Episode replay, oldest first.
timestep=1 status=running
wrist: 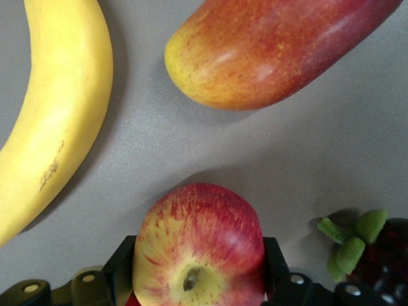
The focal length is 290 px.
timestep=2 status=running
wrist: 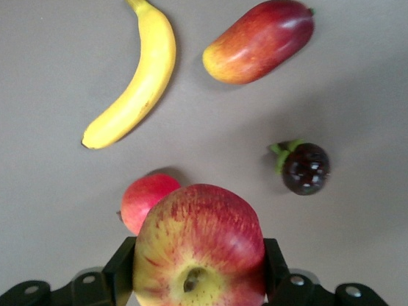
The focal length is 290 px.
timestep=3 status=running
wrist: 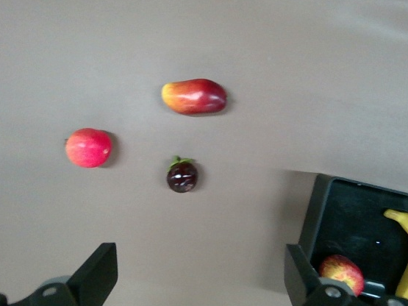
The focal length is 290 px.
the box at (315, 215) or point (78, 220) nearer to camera the box at (315, 215)
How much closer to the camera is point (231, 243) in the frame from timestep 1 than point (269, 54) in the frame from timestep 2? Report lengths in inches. 6 inches
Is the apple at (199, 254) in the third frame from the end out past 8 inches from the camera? no
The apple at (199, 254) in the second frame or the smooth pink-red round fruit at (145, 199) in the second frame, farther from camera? the smooth pink-red round fruit
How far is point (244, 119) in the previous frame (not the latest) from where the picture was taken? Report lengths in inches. around 14 inches
